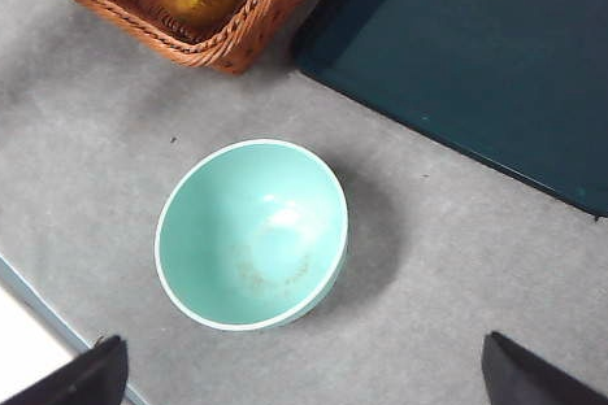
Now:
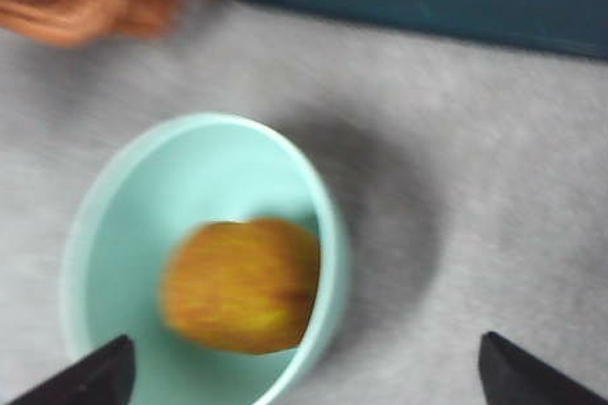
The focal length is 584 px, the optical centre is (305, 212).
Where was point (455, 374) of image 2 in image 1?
[389, 343]
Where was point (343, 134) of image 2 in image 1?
[353, 179]
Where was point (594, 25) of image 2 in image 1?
[520, 157]
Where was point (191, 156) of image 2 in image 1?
[257, 165]
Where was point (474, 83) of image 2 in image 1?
[443, 171]
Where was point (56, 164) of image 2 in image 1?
[131, 141]
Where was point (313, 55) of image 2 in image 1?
[345, 122]
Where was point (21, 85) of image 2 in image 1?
[113, 75]
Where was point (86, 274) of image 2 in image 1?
[170, 222]
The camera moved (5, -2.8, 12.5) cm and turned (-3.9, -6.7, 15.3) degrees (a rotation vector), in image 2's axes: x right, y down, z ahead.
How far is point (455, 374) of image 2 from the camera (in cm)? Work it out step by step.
Same point in image 1: (389, 343)
Lens distortion: small
Without the rotation = (389, 343) rotated by (3.9, 6.7, -15.3) degrees = (485, 269)
Parallax in y = 269 - 374 = -105 px
Pixels from centre = 269 - 212 = 57 px
Depth = (focal length · move down - pixels from centre · move ahead) / parallax = (584 · (-2.8) - 57 · 12.5) / (-105) = (-1635.2 - 712.5) / (-105) = -2347.7 / (-105) = 22.4 cm
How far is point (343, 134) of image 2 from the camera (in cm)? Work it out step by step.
Same point in image 1: (353, 179)
Lens distortion: small
Without the rotation = (353, 179) rotated by (3.9, 6.7, -15.3) degrees = (406, 117)
Parallax in x = 406 - 343 = 63 px
Pixels from centre = 406 - 305 = 101 px
Depth = (focal length · move right - pixels from centre · move ahead) / parallax = (584 · 5 - 101 · 12.5) / 63 = (2920 - 1262.5) / 63 = 1657.5 / 63 = 26.3 cm
